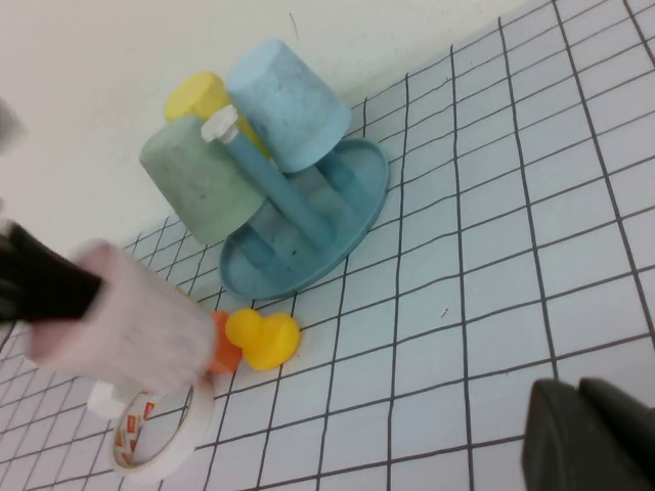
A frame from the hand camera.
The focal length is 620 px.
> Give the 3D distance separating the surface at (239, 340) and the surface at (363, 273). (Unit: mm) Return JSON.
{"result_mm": 92}
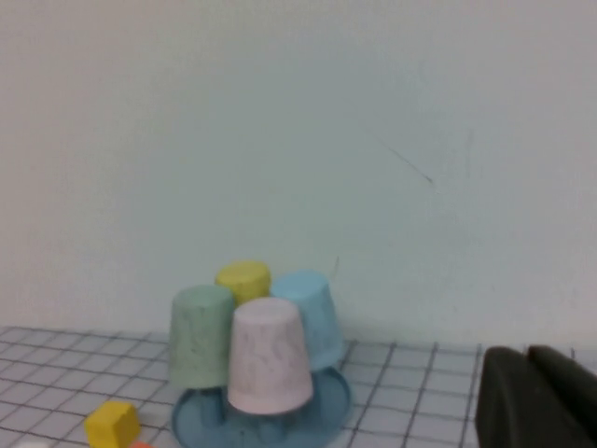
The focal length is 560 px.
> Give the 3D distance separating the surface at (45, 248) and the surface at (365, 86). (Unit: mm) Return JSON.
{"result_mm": 419}
